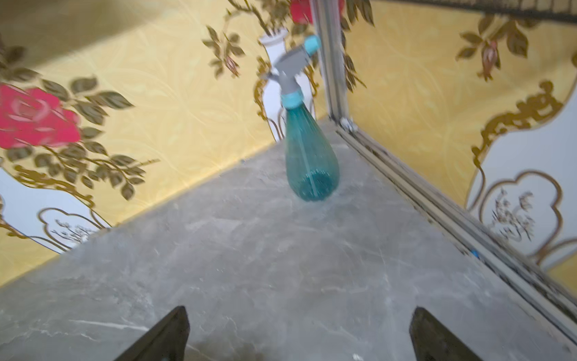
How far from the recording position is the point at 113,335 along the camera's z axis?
0.335 meters

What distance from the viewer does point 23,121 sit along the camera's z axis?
0.399 meters

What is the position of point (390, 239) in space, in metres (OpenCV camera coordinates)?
(0.153, 0.082, 0.344)

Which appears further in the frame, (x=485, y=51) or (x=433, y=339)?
(x=485, y=51)

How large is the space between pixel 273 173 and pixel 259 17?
0.288m

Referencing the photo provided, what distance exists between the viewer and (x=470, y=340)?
0.808 feet

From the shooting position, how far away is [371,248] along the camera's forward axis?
0.341 m

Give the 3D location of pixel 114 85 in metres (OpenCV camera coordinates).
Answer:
(-0.316, -0.160, 0.424)

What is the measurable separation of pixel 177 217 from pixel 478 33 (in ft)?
1.777

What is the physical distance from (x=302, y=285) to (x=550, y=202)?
306 mm

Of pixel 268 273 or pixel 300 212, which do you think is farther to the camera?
pixel 300 212

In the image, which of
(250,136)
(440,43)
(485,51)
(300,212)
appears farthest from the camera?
(250,136)

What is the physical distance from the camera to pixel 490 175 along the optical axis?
31.0cm

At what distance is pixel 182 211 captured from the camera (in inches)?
19.06

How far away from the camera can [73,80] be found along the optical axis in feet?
1.303

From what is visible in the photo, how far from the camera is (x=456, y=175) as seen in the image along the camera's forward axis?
35.6 centimetres

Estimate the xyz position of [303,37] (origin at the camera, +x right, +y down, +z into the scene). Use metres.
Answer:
(0.033, -0.292, 0.514)

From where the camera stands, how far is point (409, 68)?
0.362 metres

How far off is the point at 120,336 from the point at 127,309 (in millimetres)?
37

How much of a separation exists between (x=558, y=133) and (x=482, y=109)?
75mm

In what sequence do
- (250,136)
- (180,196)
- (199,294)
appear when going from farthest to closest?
(250,136) → (180,196) → (199,294)

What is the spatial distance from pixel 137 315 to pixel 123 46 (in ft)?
1.349

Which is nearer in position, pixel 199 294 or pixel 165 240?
pixel 199 294
